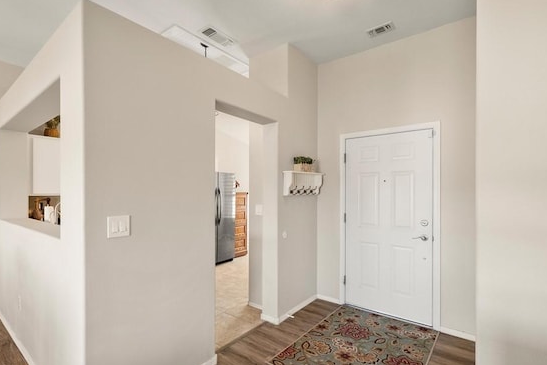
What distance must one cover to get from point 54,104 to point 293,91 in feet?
7.83

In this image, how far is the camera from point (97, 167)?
161 centimetres

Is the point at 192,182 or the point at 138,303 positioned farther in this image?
the point at 192,182

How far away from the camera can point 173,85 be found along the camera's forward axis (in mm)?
2062

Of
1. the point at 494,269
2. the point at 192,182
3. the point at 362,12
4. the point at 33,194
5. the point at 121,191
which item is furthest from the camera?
the point at 33,194

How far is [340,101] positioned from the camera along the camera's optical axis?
3.74 metres

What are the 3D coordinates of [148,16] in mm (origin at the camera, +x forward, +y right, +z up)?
(2692, -1185, 1562)

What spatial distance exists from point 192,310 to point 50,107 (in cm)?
209

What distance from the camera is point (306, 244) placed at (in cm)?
363

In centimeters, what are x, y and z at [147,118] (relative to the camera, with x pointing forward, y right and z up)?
(189, -85, 43)

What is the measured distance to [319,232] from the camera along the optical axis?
3.84m

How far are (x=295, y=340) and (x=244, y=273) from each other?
2.39m

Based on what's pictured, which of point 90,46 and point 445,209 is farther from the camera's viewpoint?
point 445,209

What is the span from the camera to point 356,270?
3.57 meters

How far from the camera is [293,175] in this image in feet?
10.6

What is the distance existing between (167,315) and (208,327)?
436mm

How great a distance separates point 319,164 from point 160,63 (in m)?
2.41

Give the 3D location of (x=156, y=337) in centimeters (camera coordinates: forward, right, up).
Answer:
(189, -81, -106)

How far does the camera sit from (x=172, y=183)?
2.03 m

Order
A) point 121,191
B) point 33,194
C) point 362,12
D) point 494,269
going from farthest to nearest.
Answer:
point 33,194
point 362,12
point 121,191
point 494,269

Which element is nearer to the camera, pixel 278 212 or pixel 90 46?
pixel 90 46

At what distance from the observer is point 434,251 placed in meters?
3.08

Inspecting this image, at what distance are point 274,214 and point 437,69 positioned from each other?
228 centimetres
